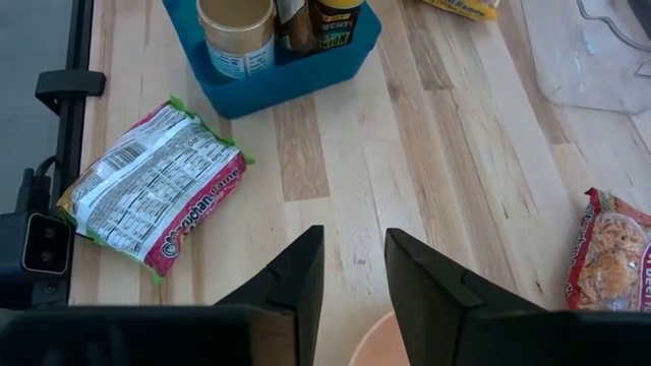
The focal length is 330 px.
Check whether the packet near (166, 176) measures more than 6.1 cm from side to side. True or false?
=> true
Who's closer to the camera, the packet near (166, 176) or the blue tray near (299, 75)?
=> the packet
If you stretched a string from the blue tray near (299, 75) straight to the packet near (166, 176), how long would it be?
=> 6.1 in
